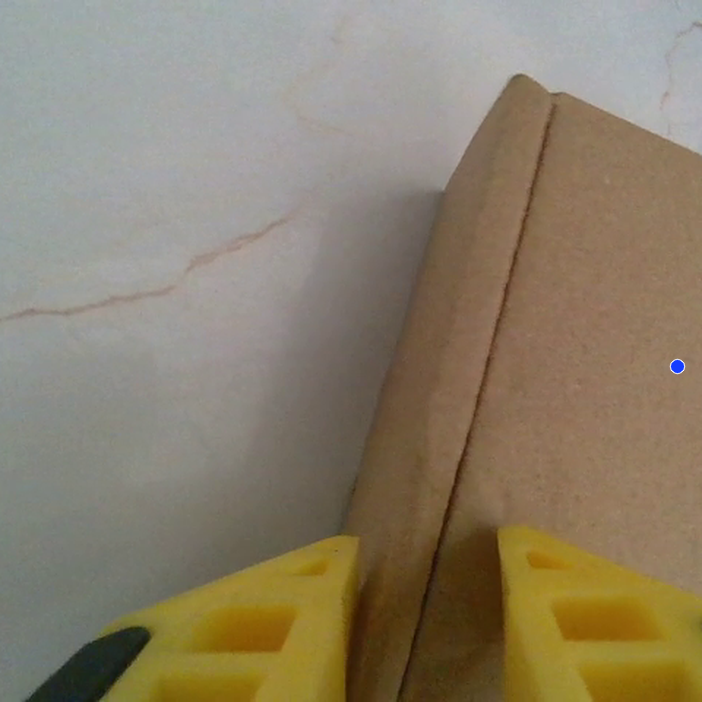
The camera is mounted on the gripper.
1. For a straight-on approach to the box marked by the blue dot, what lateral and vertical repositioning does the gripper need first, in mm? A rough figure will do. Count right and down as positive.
[46, -25]
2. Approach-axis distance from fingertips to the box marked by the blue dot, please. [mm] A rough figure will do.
23
